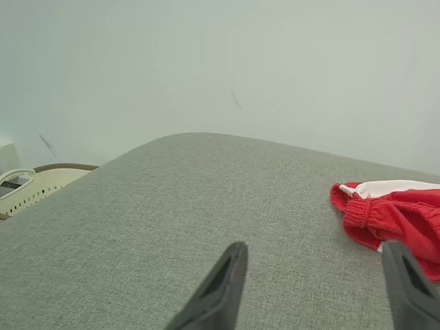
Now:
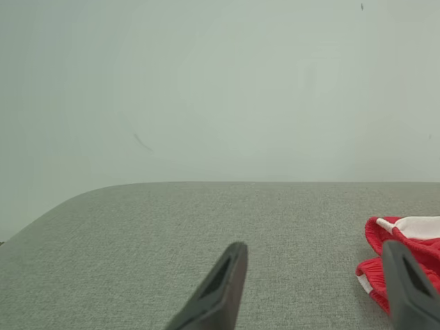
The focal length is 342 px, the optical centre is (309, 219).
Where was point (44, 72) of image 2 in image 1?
[159, 14]
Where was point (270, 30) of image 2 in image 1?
[382, 7]
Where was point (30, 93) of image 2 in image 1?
[142, 31]
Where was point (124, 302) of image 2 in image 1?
[220, 236]
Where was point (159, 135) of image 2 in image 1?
[250, 93]
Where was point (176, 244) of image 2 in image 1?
[266, 196]
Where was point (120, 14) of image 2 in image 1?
out of view
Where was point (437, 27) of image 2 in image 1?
out of view
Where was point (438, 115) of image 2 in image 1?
out of view
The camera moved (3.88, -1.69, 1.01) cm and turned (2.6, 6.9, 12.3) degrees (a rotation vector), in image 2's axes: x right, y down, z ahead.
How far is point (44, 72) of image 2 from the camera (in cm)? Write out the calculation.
Match in image 1: (159, 14)
Lens distortion: too large to triangulate
Estimated depth ≈ 52.2 cm
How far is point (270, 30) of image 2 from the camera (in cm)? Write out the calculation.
Match in image 1: (382, 7)
Lens distortion: small
Without the rotation = (382, 7) rotated by (-2.6, -6.9, -12.3) degrees = (296, 24)
Disparity in x = 296 - 270 = 26 px
Pixels from centre = 296 - 309 = -13 px
Depth = (focal length · move right - pixels from centre · move ahead) / disparity = (342 · 3.88 - (-13) · 1.01) / 26 = (1326.96 - (-13.13)) / 26 = 1340.09 / 26 = 51.5 cm
